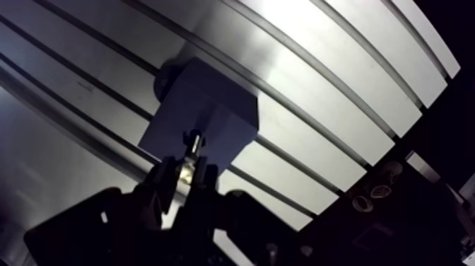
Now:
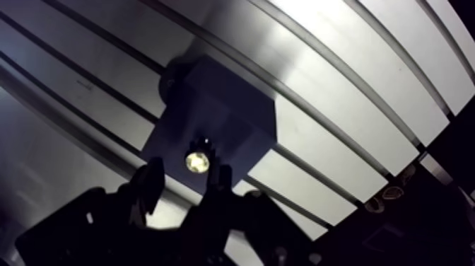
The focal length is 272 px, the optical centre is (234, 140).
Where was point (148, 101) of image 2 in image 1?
[143, 100]
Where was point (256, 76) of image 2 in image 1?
[241, 76]
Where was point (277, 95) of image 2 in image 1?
[259, 92]
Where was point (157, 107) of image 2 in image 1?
[153, 106]
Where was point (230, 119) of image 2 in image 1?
[217, 111]
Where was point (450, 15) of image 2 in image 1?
[418, 15]
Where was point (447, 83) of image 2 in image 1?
[418, 78]
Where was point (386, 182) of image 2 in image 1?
[365, 171]
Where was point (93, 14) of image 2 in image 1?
[93, 21]
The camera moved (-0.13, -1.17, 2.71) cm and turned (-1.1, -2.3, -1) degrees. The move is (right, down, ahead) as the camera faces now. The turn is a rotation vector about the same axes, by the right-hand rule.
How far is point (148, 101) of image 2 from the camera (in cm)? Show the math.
In image 1: (143, 100)
Lens distortion: too large to triangulate
Depth ≈ 25.3 cm
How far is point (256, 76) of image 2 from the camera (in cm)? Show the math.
In image 1: (241, 76)
Lens distortion: small
Without the rotation = (241, 76) rotated by (1.1, 2.3, 1) degrees = (253, 71)
Shift in y = 71 − 76 = -5 px, too small to triangulate
Depth ≈ 23.1 cm
